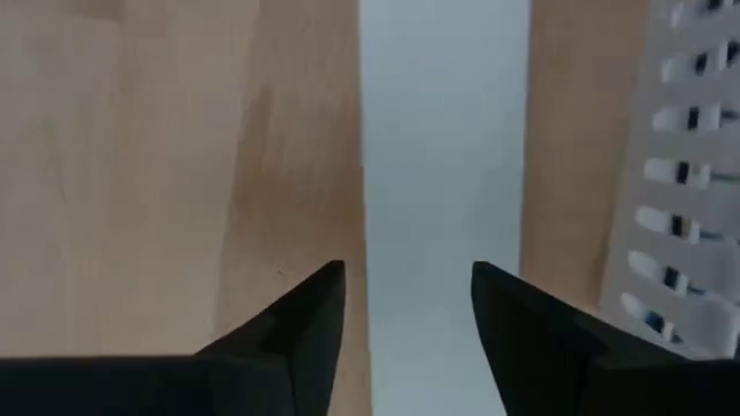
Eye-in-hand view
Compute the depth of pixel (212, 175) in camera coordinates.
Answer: That's 13.3cm.
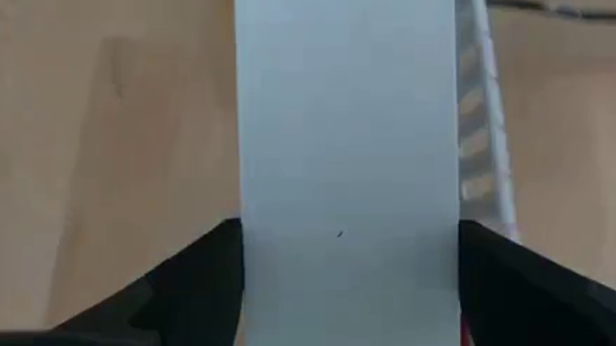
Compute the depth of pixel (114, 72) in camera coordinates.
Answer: That's 20.3cm.
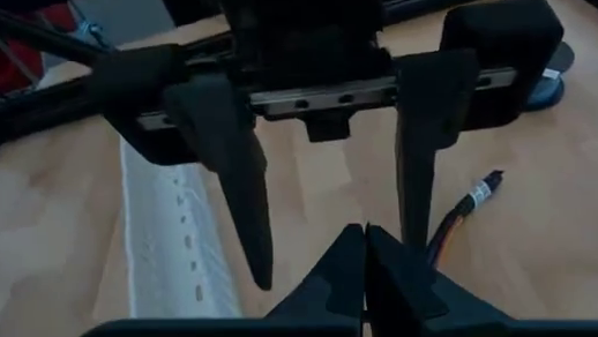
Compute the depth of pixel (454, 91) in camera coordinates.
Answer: That's 14.4cm.
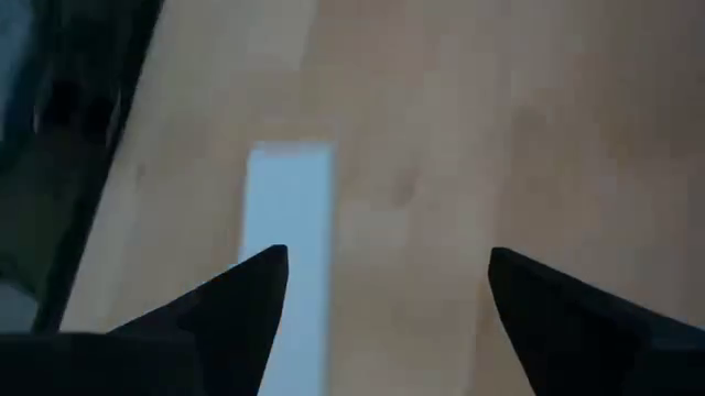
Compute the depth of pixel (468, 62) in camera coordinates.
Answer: That's 21.2cm.
